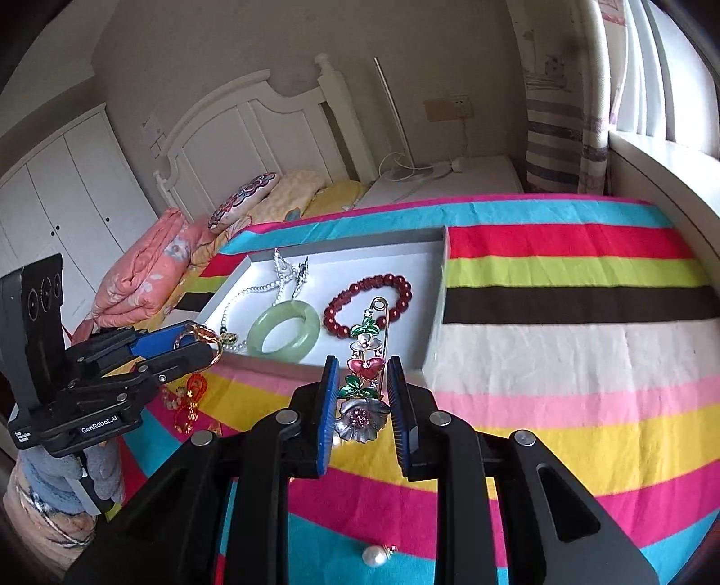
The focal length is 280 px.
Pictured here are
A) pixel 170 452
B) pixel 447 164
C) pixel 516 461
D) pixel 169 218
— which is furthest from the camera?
pixel 169 218

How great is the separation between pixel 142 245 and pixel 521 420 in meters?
1.360

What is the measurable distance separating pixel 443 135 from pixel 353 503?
3.489ft

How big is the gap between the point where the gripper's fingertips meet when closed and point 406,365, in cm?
7.6

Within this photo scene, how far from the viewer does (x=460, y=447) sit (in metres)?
0.060

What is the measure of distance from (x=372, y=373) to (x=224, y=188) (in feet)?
5.174

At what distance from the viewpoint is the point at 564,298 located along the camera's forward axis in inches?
7.31

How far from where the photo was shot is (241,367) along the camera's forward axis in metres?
0.250

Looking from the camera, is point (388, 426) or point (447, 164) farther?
point (447, 164)

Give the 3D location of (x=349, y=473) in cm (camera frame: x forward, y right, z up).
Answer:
(15.1, -0.8, -11.2)

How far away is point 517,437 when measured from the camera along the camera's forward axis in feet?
0.203

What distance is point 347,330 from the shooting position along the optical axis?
0.768 feet

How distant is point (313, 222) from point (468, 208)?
0.858 feet

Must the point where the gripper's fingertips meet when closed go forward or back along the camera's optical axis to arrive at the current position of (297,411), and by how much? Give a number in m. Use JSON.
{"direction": "back", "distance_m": 0.051}

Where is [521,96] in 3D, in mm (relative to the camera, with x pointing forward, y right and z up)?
(642, 545, 686)

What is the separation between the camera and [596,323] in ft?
0.514

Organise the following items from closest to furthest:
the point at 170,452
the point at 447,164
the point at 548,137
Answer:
1. the point at 170,452
2. the point at 548,137
3. the point at 447,164

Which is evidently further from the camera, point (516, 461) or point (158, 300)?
point (158, 300)

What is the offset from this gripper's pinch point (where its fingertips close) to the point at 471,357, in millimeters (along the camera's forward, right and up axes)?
(56, 77, -6)

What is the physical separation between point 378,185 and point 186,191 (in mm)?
1328

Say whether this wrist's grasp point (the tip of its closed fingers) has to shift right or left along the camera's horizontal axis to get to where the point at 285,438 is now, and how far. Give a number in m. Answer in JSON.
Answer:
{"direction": "left", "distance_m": 0.023}

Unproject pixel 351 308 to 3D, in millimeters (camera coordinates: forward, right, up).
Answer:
(264, -10, -11)

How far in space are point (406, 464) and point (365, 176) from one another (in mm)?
1115

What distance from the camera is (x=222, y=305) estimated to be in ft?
1.110

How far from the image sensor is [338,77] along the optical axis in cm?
77.7

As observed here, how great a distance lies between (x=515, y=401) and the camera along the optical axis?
0.487ft

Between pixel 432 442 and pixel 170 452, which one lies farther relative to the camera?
pixel 170 452
